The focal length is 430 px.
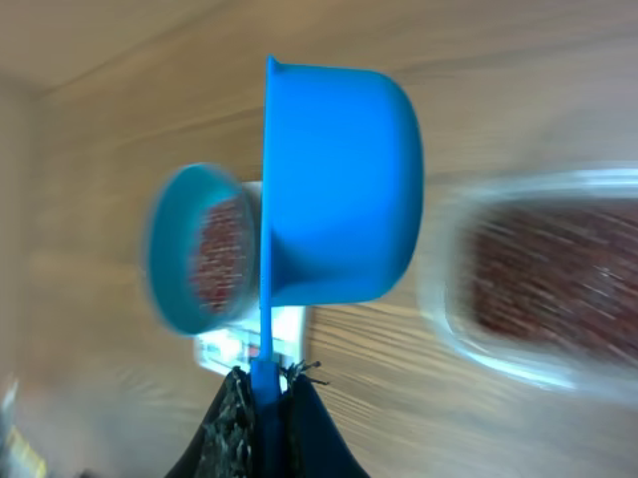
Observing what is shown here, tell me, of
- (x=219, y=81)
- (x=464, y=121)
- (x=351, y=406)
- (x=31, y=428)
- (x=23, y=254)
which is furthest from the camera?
(x=23, y=254)

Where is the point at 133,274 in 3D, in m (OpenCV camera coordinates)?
(-0.294, 0.056, 0.658)

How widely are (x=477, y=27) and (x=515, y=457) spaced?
0.334 m

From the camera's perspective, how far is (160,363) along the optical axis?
59.4cm

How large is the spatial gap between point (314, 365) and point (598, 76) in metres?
0.330

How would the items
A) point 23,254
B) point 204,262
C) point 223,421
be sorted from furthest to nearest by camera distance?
1. point 23,254
2. point 204,262
3. point 223,421

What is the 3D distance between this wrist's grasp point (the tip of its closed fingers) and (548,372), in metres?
0.281

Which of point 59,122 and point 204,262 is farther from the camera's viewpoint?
point 59,122

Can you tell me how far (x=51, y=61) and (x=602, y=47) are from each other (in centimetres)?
90.9

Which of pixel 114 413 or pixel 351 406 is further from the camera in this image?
pixel 114 413

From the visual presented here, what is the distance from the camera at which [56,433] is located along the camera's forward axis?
2.563 ft

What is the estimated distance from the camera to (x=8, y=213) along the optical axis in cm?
93.3

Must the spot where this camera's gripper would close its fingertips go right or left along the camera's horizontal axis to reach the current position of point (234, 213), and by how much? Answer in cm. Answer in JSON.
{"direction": "left", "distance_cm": 8.1}

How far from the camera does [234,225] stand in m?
0.447

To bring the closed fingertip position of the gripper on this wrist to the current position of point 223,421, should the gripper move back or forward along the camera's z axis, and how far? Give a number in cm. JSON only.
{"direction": "back", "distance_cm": 2.8}

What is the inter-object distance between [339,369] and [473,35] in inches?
12.46

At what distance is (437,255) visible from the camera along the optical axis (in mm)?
367

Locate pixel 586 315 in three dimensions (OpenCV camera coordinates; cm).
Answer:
(16.3, 4.7, 27.8)

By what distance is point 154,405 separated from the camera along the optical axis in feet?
1.950

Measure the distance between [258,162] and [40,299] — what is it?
693 millimetres

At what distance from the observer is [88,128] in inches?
32.02

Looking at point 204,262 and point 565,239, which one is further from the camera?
point 204,262

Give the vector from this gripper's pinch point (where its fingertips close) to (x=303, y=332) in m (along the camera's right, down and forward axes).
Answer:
(-0.007, 0.058, 0.333)

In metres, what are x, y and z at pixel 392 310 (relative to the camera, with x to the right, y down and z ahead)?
(0.064, 0.063, 0.388)

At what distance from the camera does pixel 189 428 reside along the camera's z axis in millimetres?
543

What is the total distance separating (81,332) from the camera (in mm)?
751

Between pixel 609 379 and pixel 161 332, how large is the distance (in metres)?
0.514
